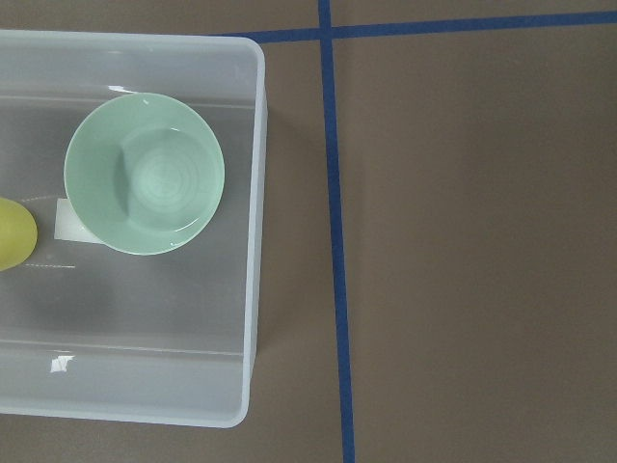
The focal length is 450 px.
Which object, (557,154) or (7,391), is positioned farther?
(557,154)

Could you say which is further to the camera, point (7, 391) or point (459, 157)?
point (459, 157)

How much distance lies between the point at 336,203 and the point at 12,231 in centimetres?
25.3

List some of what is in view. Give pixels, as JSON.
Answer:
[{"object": "clear box", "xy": [253, 242]}]

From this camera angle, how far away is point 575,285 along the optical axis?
369 mm

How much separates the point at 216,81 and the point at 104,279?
18.7 centimetres

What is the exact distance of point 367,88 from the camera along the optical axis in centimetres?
37.0

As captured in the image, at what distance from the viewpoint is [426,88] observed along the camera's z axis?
369 mm

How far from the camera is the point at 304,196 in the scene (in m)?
0.372

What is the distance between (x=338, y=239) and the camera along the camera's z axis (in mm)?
372

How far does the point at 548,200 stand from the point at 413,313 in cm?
14.5

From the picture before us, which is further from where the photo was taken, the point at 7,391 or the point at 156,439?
the point at 156,439

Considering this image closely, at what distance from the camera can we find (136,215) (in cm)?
37.3

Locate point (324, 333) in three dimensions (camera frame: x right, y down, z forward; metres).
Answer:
(0.013, 0.082, 0.373)

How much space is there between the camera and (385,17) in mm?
369

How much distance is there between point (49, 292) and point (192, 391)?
158mm

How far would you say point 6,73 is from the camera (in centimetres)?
34.6

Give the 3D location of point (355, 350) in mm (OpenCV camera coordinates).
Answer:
(38, 97, 373)
